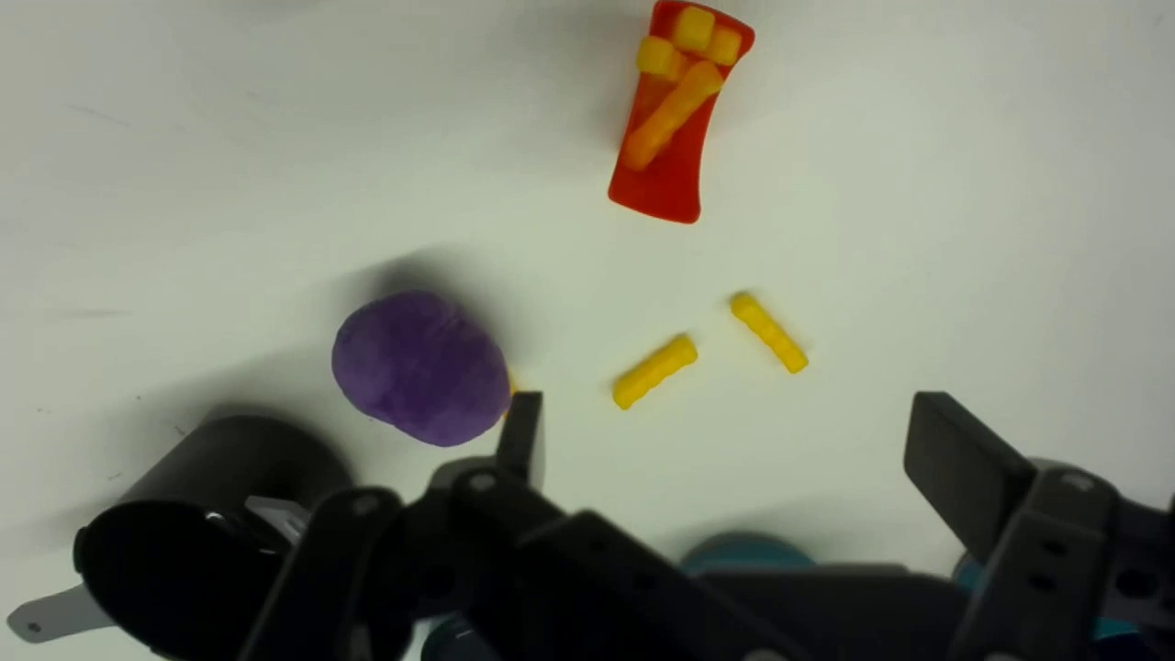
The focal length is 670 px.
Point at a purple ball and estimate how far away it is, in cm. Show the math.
Location: (418, 364)
Edges: (395, 426), (454, 304)
Span in pixels = √((454 - 395)² + (426 - 304)²) = 136 px
Actual span ≈ 6.3 cm
Distance from the camera = focal length · actual span / span in pixels = 670 · 6.3 / 136 = 31.0 cm
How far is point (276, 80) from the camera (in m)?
0.306
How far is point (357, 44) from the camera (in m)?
0.300
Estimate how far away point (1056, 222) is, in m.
0.338
